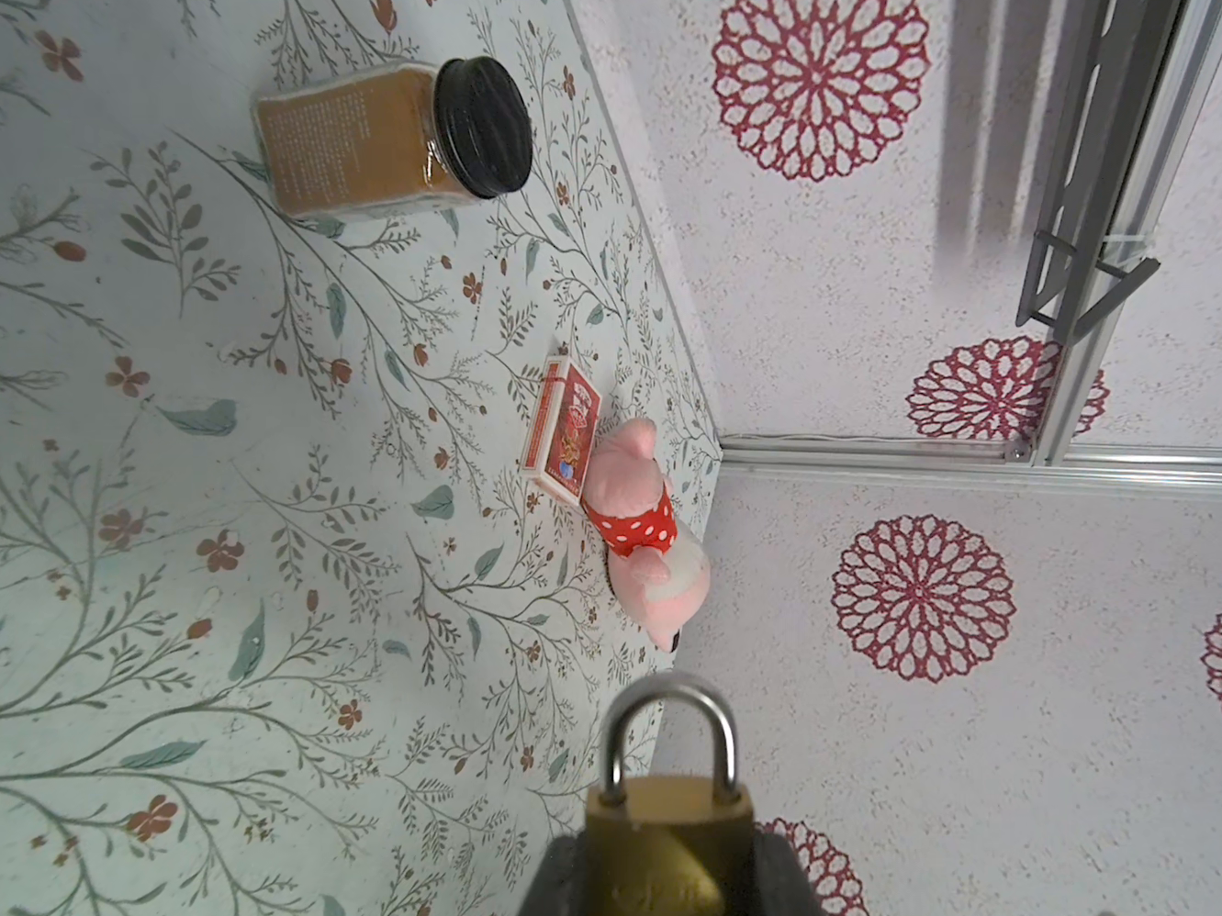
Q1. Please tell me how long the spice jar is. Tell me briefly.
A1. Best guess, 0.108 m.

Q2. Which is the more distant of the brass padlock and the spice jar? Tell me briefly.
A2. I'd go with the spice jar.

